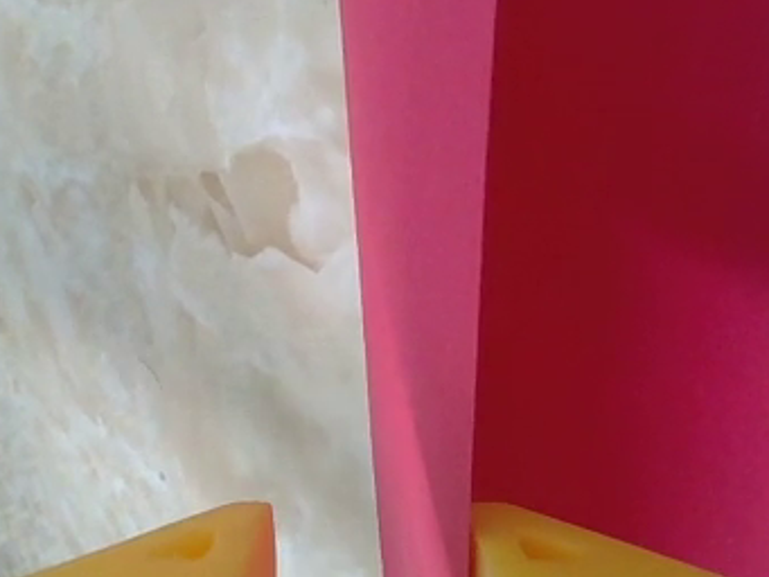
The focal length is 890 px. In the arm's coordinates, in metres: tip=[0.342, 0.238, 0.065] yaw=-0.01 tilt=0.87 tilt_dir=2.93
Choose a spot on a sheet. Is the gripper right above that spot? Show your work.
Sheet: pixel (725, 109)
Where the gripper would land: (638, 390)
Error right in the picture ≈ 0.009 m
Error up in the picture ≈ 0.041 m
Picture right, in the arm's axes = (cos(yaw), sin(yaw)) = (cos(-0.01), sin(-0.01)) = (1.000, -0.010)
Picture up, in the arm's axes = (-sin(yaw), cos(yaw)) = (0.010, 1.000)
Move = error right × picture right + error up × picture up = 0.009 × (1.000, -0.010) + 0.041 × (0.010, 1.000) = (0.009, 0.041) m
New position = tip + move = (0.342, 0.238) + (0.009, 0.041) = (0.351, 0.279) m
Length of the move = √(0.009² + 0.041²) = 0.042 m
Lined up (within 0.02 m)? 0.042 ≥ 0.02, so no
